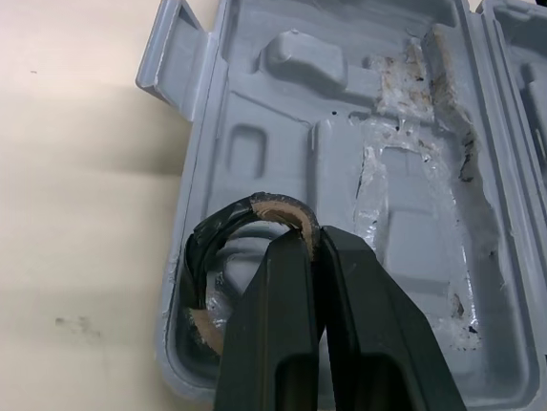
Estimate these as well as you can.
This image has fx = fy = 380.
* **measured depth of the point at (37, 365):** 102 mm
* **the black tape roll at pixel (218, 241) observed depth:** 96 mm
* **closer to camera (the point at (535, 399) vs the point at (126, 106)):** the point at (535, 399)
